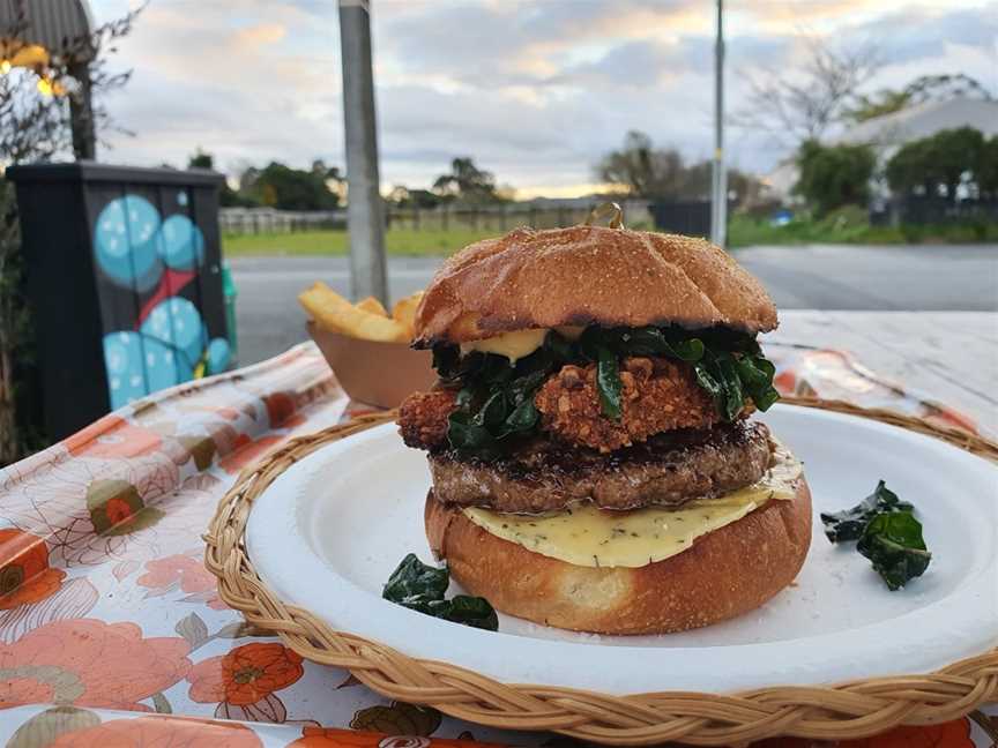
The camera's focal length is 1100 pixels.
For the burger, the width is 12.4 cm.
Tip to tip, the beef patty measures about 10.3 cm.
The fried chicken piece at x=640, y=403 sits 32.8 cm from the camera.
